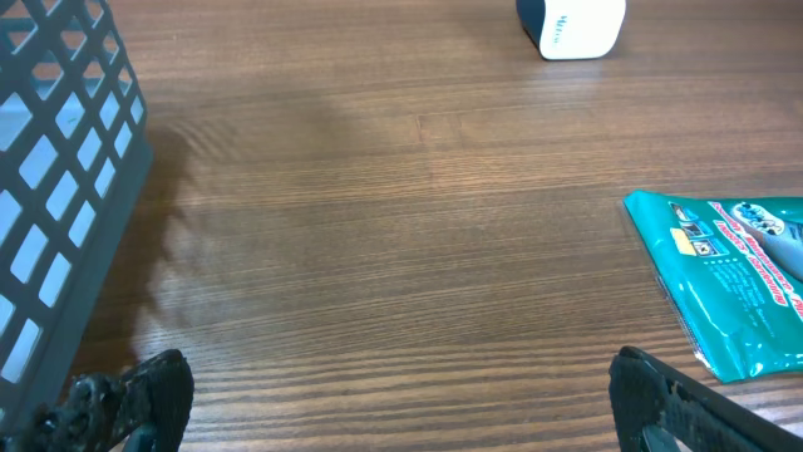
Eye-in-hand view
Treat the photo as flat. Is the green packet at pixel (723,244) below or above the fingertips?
Above

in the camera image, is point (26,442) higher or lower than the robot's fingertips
Lower

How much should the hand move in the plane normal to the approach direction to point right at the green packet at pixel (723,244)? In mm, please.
Right 217 mm, then down 58 mm

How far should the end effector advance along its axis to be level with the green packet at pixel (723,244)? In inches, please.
6.7 in

